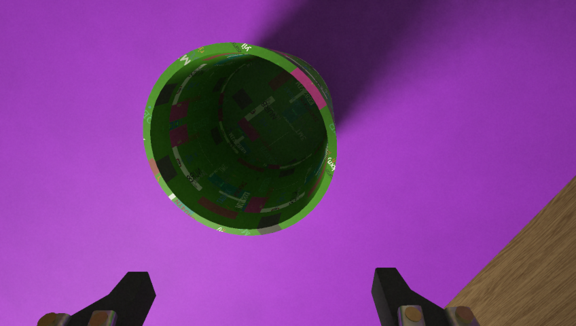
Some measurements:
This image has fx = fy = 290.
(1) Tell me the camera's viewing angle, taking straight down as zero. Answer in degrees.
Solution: 21°.
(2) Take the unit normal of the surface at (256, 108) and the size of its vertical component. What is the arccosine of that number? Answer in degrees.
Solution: 0°.
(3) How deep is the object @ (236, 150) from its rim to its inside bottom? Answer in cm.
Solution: 9.3 cm.
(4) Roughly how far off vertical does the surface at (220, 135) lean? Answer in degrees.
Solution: 1°.
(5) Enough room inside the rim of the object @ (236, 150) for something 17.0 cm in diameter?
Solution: No.
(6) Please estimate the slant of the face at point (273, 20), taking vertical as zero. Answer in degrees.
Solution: 90°.
